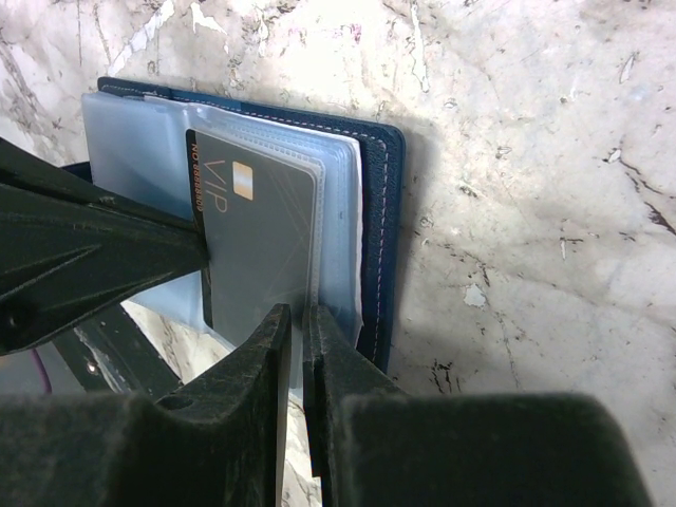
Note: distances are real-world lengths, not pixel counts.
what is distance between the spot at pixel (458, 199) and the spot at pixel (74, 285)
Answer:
Roughly 5.3 in.
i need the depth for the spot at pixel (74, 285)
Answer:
Roughly 6.3 in.
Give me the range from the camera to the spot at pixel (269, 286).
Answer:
Looks like 6.2 in.
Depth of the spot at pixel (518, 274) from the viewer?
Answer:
It's about 4.4 in away.
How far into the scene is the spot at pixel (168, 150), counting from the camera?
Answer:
It's about 6.7 in away.
